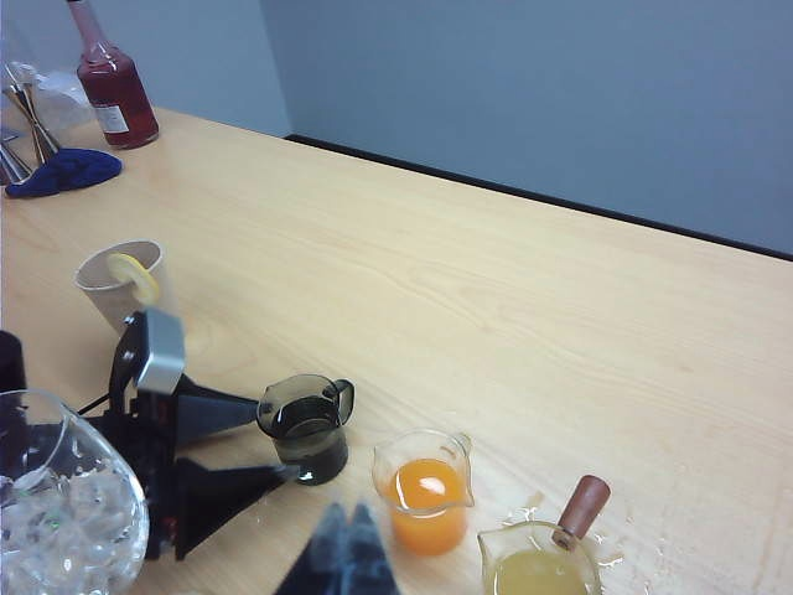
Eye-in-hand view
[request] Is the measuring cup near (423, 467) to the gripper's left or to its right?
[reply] My answer: right.
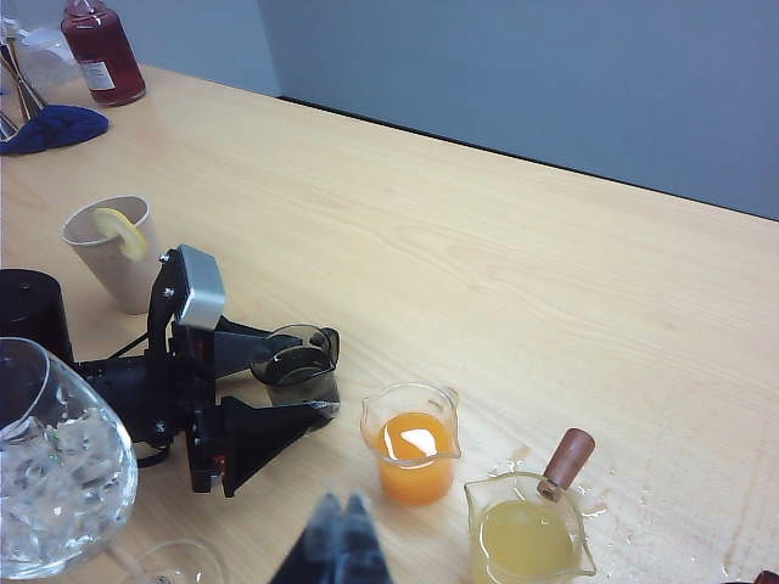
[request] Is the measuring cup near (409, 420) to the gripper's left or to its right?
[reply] My answer: right.
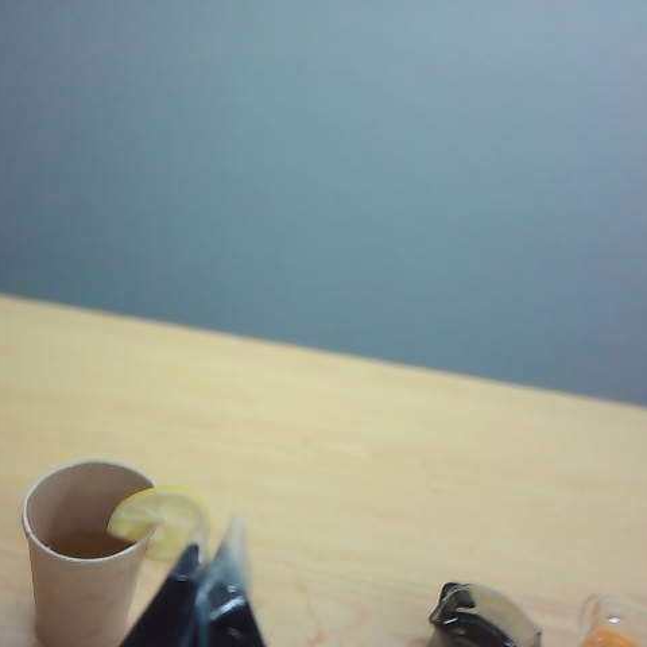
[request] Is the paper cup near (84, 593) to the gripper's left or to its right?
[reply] My answer: left.
